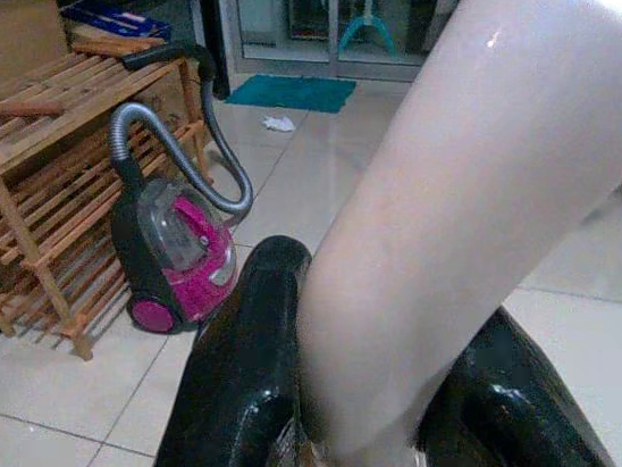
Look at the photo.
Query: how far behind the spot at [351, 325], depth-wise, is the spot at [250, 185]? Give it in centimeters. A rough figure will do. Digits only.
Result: 121
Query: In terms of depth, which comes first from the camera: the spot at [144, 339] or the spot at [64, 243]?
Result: spot at [64, 243]
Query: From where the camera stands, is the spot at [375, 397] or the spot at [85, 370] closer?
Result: spot at [375, 397]
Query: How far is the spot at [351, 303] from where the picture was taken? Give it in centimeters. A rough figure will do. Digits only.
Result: 6
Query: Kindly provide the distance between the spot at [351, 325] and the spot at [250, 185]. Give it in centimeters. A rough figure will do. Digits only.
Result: 123
